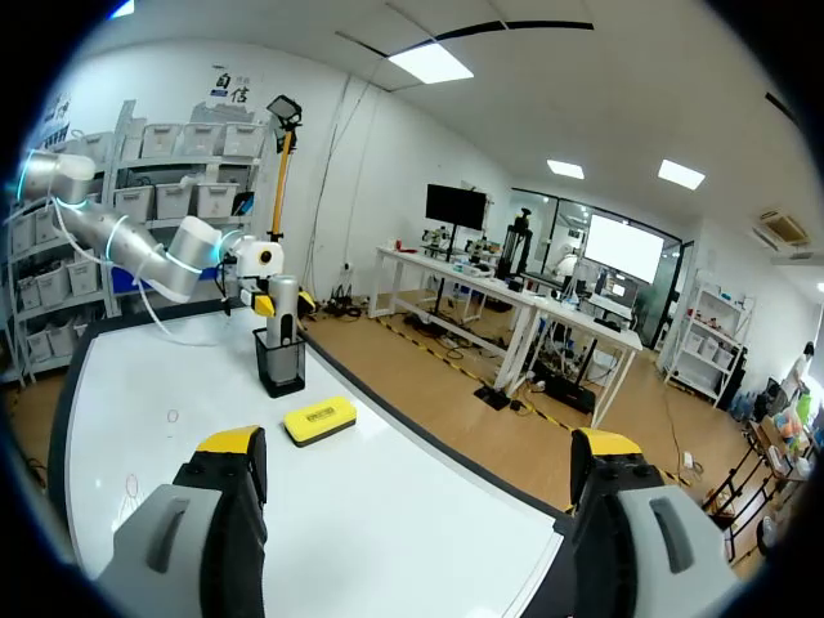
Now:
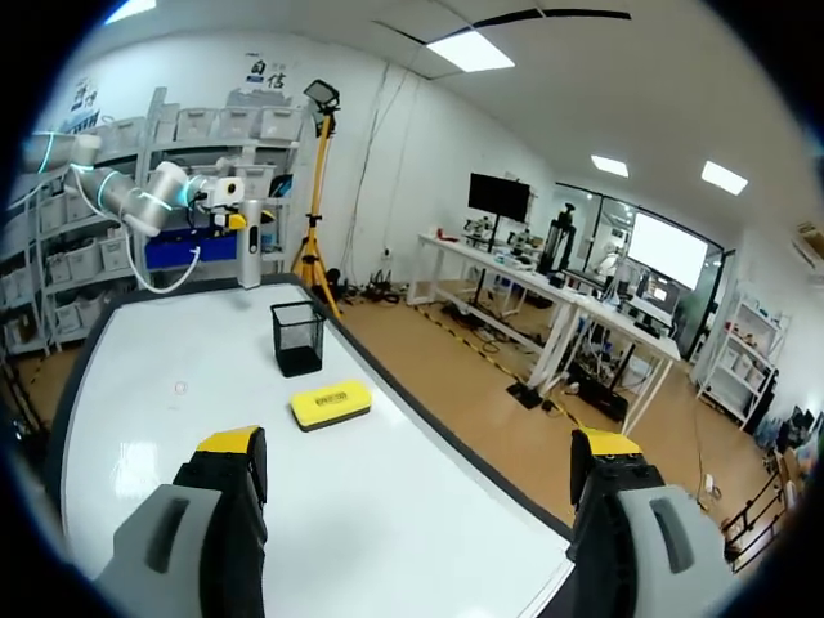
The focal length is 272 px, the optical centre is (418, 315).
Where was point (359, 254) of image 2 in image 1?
[320, 270]
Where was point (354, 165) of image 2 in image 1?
[313, 180]
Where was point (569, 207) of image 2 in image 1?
[525, 212]
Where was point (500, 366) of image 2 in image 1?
[465, 371]
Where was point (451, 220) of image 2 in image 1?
[409, 232]
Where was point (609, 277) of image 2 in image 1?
[567, 277]
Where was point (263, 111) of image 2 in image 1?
[226, 127]
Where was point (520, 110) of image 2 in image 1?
[477, 119]
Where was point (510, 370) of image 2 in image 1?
[476, 374]
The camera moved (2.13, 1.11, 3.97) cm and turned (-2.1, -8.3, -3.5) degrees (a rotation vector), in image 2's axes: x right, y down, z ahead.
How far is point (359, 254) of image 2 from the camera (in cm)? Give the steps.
Match in image 1: (320, 270)
Lens distortion: small
Corrected for the turn = (320, 270) rotated by (2.1, 8.3, 3.5) degrees = (365, 257)
Parallax in x = 365 - 359 = 6 px, too small to triangulate
Estimated depth ~ 279.1 cm
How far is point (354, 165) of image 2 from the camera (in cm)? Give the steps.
Match in image 1: (313, 180)
Lens distortion: too large to triangulate
Estimated depth ~ 229.8 cm
